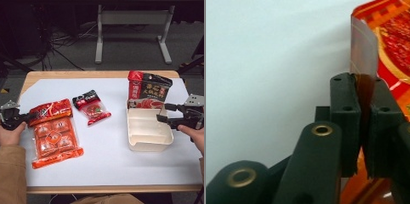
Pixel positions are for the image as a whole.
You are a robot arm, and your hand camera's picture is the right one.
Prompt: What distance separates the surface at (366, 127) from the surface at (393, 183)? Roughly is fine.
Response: 2 centimetres

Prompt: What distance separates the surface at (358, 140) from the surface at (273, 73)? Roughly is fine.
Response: 8 centimetres

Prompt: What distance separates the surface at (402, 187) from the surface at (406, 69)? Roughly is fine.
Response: 9 centimetres

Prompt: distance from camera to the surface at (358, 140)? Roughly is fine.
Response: 9 centimetres

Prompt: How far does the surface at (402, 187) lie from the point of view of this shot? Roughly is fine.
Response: 7 centimetres

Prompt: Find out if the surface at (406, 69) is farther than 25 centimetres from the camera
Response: no

